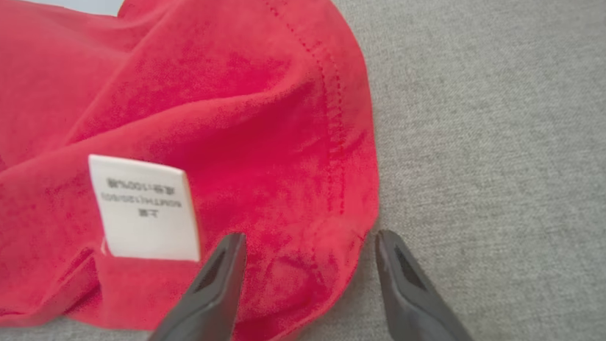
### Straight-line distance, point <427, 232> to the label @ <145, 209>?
8.3 centimetres.

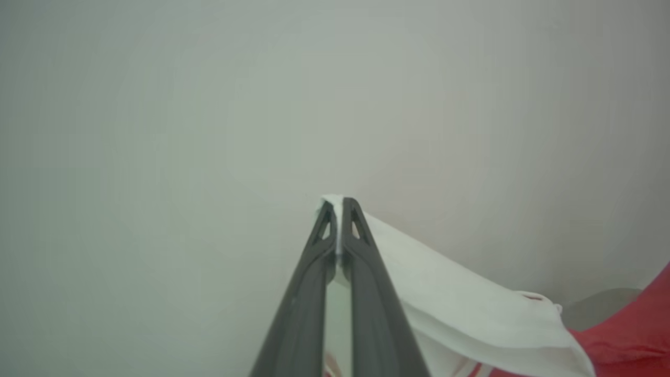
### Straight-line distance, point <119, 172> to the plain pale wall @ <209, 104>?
14.2 centimetres.

